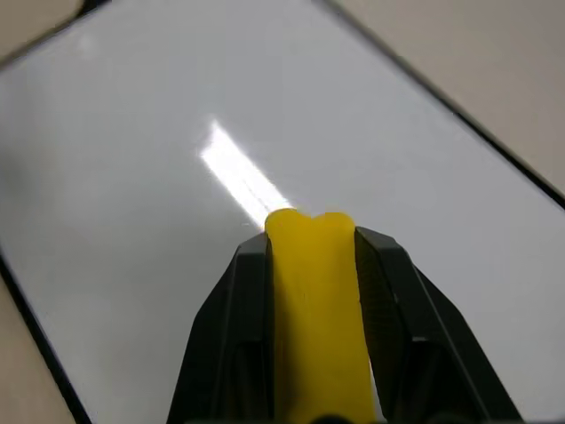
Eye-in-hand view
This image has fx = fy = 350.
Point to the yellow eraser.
310,301
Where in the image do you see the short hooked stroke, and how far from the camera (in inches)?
not visible
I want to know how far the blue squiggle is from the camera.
blue squiggle not visible
